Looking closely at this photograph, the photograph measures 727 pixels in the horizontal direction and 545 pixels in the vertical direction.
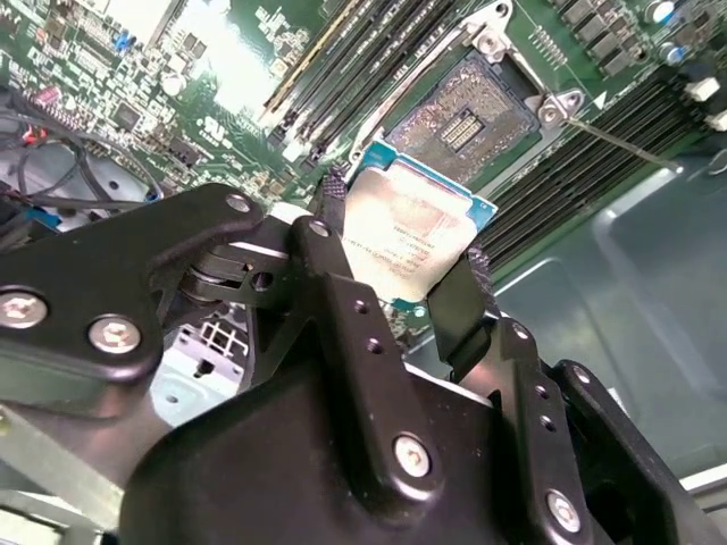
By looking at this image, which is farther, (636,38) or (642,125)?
(642,125)

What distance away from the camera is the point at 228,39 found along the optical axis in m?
0.21

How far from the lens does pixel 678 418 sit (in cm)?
16.1

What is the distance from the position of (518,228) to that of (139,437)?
23.5cm

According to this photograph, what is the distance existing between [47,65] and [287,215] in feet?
0.62

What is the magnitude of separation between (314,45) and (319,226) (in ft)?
0.43

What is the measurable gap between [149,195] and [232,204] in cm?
16.9

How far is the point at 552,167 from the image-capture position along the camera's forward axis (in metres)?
0.23

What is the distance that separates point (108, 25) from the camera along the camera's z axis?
0.680ft

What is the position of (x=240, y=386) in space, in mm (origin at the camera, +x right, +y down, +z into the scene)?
(-59, 56, 218)

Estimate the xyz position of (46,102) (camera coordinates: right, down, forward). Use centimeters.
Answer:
(-16.1, -8.6, 22.8)

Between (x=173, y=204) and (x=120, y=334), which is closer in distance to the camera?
(x=120, y=334)

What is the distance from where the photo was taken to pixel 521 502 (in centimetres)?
6.7

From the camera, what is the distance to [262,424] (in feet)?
0.21

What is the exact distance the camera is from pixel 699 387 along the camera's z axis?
0.532 feet

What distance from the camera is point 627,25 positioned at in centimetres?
19.6

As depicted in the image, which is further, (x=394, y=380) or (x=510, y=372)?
(x=510, y=372)
